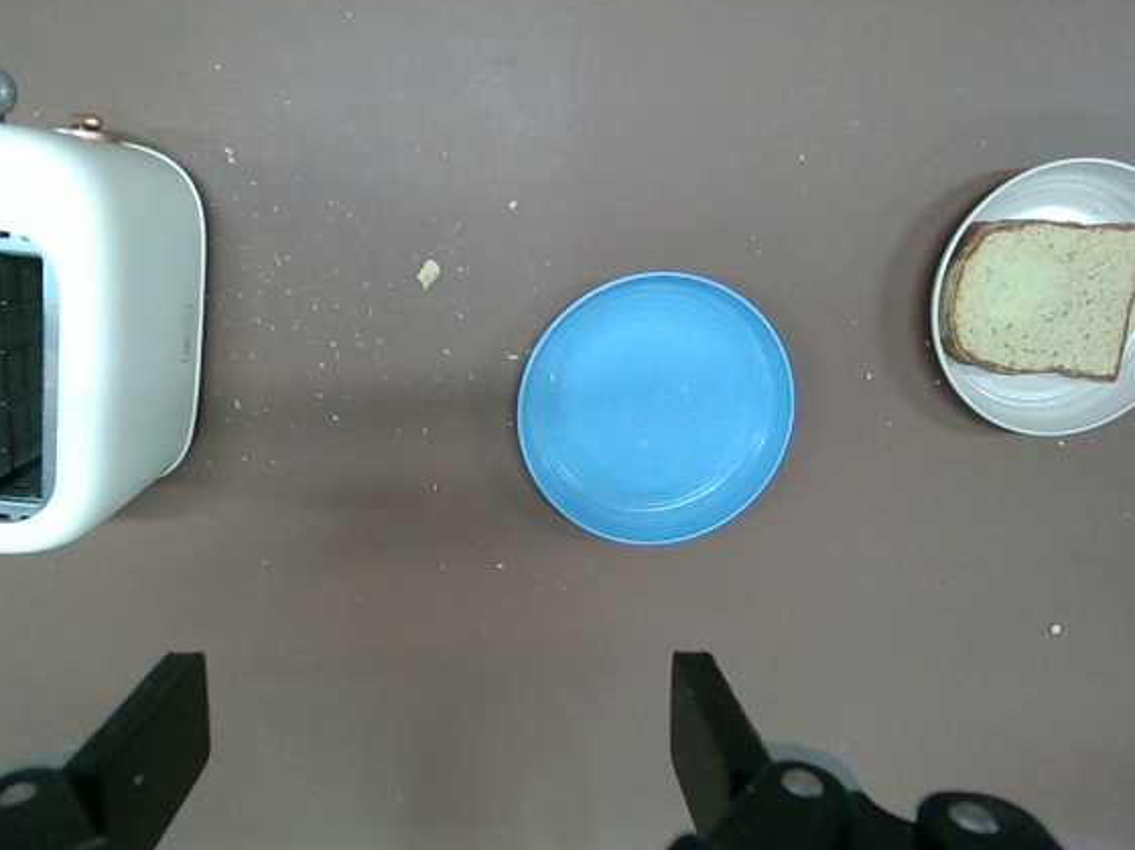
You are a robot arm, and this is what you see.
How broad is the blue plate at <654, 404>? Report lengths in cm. About 19.7 cm
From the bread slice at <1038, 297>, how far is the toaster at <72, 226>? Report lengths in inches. About 24.4 in
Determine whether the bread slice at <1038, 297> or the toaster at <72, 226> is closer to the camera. The toaster
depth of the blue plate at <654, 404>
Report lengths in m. About 0.574 m
